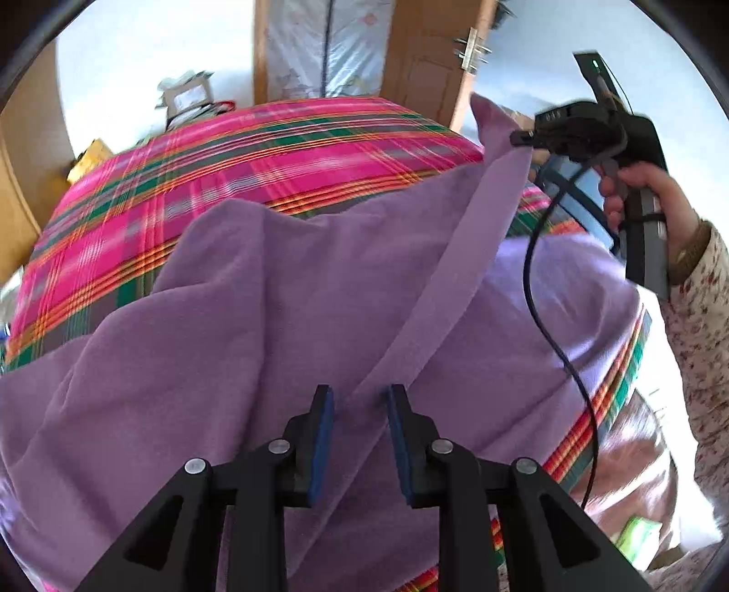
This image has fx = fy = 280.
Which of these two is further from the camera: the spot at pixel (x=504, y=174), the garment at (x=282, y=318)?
The farther one is the spot at pixel (x=504, y=174).
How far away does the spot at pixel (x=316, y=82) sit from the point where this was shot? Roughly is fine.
The spot at pixel (x=316, y=82) sits about 1198 millimetres away.
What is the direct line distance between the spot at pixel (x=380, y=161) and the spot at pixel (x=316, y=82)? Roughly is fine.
My estimate is 1541 millimetres.
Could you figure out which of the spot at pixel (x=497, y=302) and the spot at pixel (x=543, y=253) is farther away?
The spot at pixel (x=543, y=253) is further.
